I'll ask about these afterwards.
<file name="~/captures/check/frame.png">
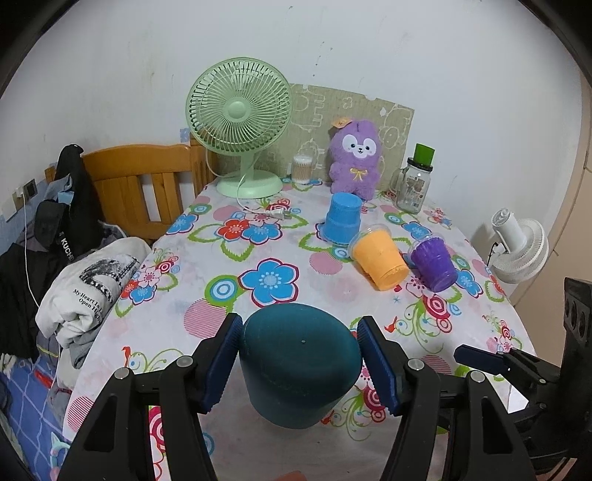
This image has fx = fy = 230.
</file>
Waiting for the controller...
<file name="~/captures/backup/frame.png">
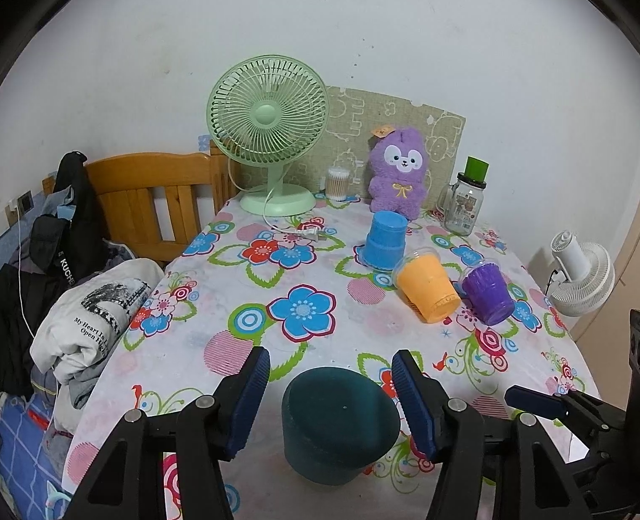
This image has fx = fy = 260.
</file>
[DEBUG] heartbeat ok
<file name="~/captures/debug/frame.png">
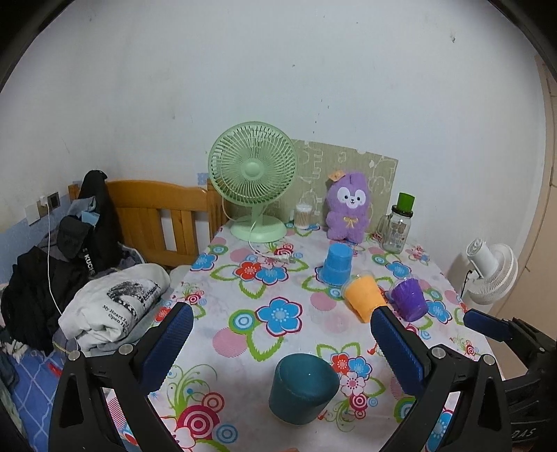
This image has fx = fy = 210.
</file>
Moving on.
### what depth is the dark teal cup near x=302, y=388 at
Approx. 15.8cm.

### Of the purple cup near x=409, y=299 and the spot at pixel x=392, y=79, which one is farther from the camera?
The spot at pixel x=392, y=79.

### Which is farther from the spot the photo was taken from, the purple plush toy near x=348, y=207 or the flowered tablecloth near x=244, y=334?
The purple plush toy.

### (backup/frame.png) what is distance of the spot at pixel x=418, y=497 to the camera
Approx. 13.3cm.

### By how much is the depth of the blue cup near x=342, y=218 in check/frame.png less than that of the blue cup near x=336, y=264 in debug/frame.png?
6.6cm.

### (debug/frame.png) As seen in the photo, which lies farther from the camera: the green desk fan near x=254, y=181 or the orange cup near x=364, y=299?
The green desk fan.

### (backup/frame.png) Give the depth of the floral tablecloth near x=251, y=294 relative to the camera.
Approx. 33.1cm.

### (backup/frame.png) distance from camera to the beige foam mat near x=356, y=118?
Approx. 56.4cm.

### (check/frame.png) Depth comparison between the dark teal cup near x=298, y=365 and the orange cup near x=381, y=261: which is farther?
The orange cup.

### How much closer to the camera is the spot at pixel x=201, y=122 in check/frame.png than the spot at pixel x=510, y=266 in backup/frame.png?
9.9cm.

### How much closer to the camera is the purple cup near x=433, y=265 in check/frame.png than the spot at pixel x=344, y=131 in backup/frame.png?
27.2cm.

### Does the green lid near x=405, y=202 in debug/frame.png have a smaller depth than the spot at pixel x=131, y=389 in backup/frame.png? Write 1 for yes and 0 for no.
0

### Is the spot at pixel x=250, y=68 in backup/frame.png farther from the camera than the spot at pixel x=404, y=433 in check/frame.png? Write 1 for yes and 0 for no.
1

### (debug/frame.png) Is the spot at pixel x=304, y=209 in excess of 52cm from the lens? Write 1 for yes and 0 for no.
1

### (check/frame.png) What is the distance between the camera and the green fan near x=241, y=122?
Approx. 37.2cm.

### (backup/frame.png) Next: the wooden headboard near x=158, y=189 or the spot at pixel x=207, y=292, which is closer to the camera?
The spot at pixel x=207, y=292.

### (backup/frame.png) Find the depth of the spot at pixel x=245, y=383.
Approx. 8.7cm.

